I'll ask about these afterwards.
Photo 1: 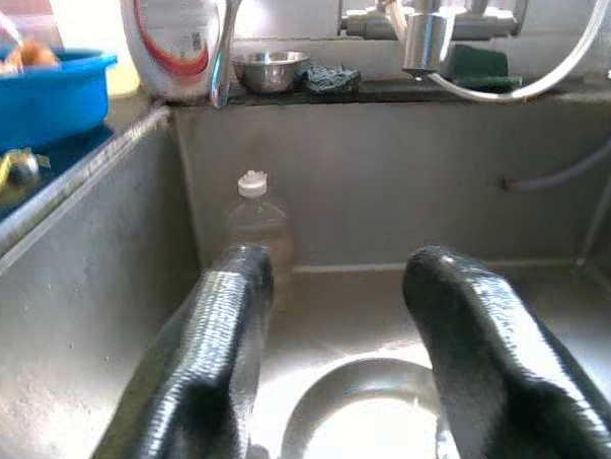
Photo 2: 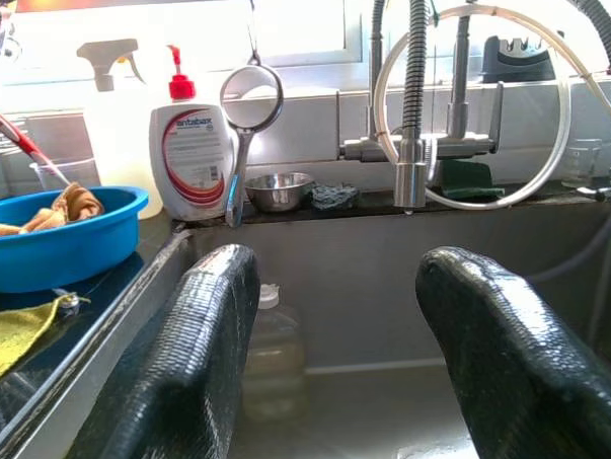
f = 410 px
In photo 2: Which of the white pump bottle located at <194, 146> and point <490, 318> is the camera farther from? white pump bottle located at <194, 146>
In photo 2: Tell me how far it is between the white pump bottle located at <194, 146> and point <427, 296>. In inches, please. 15.7
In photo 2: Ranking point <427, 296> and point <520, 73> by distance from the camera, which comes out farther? point <520, 73>
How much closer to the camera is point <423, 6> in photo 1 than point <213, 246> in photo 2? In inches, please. 9.2
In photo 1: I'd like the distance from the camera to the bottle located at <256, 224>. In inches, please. 16.9
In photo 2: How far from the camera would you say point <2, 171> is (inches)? 19.0
